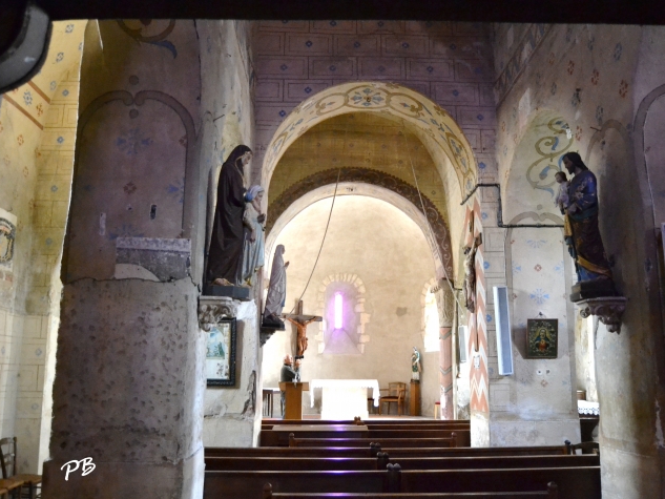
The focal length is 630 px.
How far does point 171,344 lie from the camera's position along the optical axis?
4788 mm

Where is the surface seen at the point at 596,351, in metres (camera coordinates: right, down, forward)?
(2.53, 0.98, 6.00)

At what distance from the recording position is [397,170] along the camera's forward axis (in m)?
12.6

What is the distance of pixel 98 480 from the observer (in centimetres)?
457

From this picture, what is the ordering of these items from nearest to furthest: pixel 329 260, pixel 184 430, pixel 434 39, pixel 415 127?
pixel 184 430, pixel 434 39, pixel 415 127, pixel 329 260

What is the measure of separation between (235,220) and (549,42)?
15.0ft

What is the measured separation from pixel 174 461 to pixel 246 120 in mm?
4946

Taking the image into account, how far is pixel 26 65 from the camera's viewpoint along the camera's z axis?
82.4 inches

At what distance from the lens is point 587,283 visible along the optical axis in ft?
18.0

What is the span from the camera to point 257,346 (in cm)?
901

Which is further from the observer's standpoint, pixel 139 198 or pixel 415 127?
pixel 415 127

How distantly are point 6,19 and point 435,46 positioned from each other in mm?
8236

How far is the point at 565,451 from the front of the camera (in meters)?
7.13

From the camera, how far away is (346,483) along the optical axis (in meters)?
5.28

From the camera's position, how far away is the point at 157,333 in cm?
478

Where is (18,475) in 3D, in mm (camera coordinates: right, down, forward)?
(-3737, 2687, 7451)

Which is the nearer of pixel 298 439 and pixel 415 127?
pixel 298 439

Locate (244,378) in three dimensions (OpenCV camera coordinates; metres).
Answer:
(-1.22, 1.78, 8.62)

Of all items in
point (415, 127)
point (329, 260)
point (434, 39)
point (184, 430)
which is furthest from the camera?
point (329, 260)

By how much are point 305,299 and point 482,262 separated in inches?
412

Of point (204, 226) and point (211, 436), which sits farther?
point (211, 436)

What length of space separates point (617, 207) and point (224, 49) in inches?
160

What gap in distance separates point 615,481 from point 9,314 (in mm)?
7005
